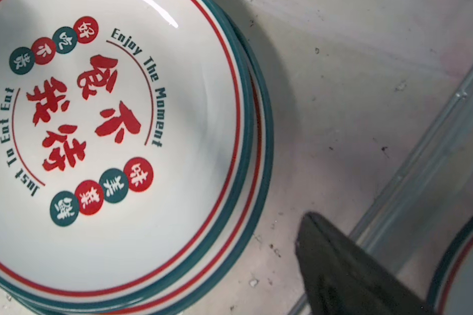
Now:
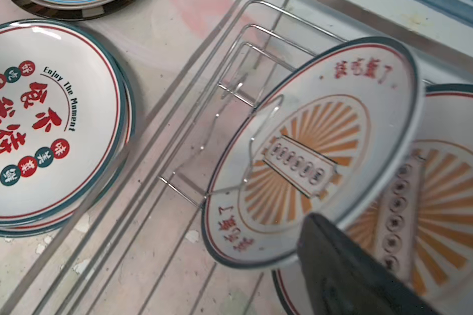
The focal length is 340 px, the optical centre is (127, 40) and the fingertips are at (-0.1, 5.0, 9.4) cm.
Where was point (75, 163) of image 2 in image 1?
[164, 209]
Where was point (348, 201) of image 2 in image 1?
out of view
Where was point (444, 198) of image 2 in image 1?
out of view
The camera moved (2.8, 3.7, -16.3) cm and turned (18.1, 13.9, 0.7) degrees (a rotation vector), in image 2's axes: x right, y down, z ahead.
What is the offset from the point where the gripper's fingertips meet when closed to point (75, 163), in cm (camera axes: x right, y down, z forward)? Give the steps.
Match in image 1: (164, 209)
Lens distortion: small
Without the rotation = (164, 209) rotated by (-18.1, -13.9, -0.7) degrees = (83, 375)
Parallax in y = 375 − 163 = 212 px
Pixels from centre = 375 − 40 = 335 px
Depth = (focal length × move down − pixels from centre × move ahead) / parallax = (340 × 3.7 − 335 × (-16.3)) / 212 = (1258 − (-5460.5)) / 212 = 6718.5 / 212 = 31.7 cm
Right of the camera ≈ -4.9 cm
Down from the camera ≈ 10.7 cm
Offset = (right, down, depth) − fingertips = (-4.9, 10.7, 31.7) − (-0.1, 5.0, 9.4) = (-4.8, 5.7, 22.3) cm
If I closed now, would that point be between the fingertips? no
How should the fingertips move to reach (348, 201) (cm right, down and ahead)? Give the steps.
Match in image 1: out of view, so can't triangulate
Estimated depth ≈ 16.9 cm
Right of the camera ≈ 10.9 cm
Down from the camera ≈ 7.4 cm
Offset = (right, down, depth) − fingertips = (10.9, 7.4, 16.9) − (-0.1, 5.0, 9.4) = (11.0, 2.4, 7.5) cm
If I closed now, would that point be between the fingertips? no
